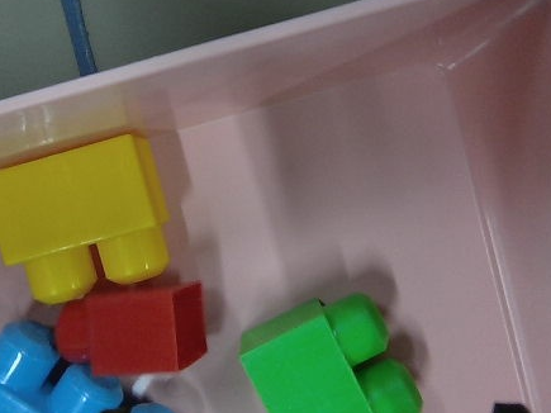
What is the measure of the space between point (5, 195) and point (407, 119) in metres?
0.17

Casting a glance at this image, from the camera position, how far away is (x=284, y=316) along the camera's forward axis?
260mm

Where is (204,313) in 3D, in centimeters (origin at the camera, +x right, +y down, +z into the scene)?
(-3.2, 4.9, 26.7)

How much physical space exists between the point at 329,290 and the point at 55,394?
0.411ft

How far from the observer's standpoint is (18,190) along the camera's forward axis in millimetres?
231

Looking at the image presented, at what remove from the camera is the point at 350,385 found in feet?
0.77

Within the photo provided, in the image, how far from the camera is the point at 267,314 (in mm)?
267

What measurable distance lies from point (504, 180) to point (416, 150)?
0.04 metres

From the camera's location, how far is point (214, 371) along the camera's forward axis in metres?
0.27

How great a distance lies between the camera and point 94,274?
0.25m

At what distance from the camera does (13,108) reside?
0.16 meters

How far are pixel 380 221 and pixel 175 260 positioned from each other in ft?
0.31

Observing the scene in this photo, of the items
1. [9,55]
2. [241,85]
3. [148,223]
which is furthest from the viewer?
[9,55]

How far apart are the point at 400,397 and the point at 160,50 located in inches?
7.07

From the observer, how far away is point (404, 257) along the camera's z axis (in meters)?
0.26

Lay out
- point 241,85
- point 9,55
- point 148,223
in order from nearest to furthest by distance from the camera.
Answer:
point 241,85, point 148,223, point 9,55

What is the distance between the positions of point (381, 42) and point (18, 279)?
0.622 ft

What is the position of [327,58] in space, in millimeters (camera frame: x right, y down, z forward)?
(17, -49, 197)

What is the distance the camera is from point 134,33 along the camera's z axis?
0.851 feet

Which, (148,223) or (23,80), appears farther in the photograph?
(23,80)

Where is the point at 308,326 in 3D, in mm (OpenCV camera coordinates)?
(13, 47, 233)

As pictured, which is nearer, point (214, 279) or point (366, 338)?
point (366, 338)

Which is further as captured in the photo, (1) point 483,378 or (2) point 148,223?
(1) point 483,378
